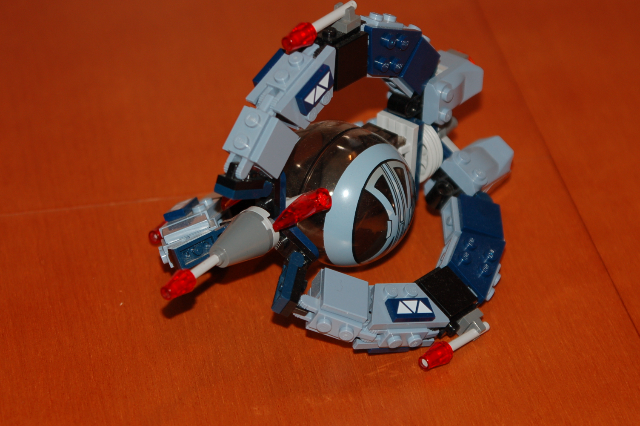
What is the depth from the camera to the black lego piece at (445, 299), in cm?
84.8
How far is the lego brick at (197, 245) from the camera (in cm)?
84.5
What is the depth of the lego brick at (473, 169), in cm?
86.9
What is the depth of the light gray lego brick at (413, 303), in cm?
83.0
